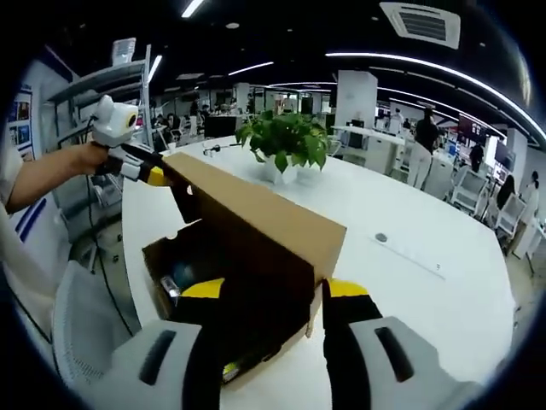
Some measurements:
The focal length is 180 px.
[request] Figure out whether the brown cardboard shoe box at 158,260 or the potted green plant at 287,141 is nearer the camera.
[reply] The brown cardboard shoe box
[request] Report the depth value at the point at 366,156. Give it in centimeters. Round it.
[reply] 281 cm
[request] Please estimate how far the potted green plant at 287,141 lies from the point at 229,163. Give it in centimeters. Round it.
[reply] 47 cm
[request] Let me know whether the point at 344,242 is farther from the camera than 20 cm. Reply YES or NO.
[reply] YES
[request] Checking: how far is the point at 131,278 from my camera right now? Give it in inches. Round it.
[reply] 12 in
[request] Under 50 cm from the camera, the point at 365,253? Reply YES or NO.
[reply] YES
